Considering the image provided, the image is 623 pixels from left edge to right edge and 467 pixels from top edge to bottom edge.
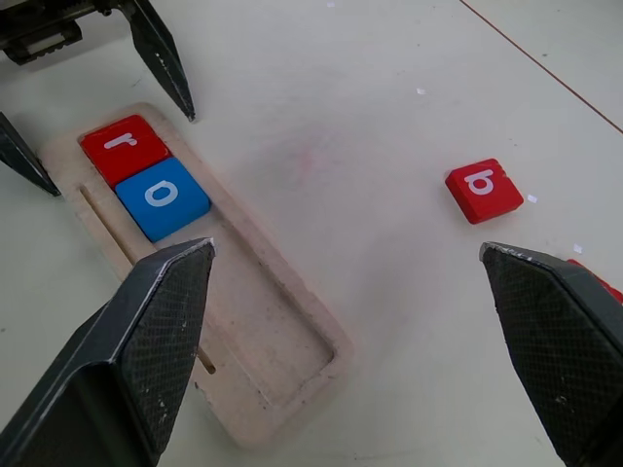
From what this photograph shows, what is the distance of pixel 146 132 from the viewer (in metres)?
0.196

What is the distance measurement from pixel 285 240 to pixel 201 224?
1.58 inches

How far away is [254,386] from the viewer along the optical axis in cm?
15.2

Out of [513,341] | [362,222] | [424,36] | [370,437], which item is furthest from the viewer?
[424,36]

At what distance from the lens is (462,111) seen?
0.236 metres

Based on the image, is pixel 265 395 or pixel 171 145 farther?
pixel 171 145

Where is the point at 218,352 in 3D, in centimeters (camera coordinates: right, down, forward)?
(-3.6, 4.9, 15.6)

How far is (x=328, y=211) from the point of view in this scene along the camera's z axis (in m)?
0.193

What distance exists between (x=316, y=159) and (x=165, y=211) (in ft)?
0.270

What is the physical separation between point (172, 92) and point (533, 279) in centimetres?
19.5

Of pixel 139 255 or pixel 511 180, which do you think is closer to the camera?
pixel 139 255

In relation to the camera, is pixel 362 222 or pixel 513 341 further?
pixel 362 222

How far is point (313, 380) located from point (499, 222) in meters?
0.129

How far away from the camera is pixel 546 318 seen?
0.073m

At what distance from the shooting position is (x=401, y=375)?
160 millimetres

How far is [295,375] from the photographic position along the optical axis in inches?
6.15

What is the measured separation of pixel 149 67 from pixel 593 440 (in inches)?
9.15

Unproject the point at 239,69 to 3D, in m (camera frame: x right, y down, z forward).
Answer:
(-0.040, -0.098, 0.228)

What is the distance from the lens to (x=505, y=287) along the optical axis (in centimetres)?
9.0

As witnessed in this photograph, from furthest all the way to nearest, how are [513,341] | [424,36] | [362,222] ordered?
[424,36], [362,222], [513,341]

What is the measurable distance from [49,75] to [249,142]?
0.118 m

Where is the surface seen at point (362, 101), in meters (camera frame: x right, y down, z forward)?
(0.033, -0.079, 0.230)

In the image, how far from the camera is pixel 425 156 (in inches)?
8.54
